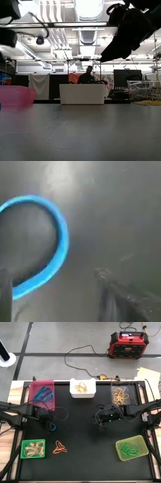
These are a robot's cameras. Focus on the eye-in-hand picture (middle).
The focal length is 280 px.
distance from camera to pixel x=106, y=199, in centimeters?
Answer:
~18.6 cm
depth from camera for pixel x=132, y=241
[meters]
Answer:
~0.196 m
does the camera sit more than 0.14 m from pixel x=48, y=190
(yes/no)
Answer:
Yes
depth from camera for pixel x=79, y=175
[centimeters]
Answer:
~17.9 cm
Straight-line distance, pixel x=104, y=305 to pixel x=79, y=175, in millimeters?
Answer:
~104 mm
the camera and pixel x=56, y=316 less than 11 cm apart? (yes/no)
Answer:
No
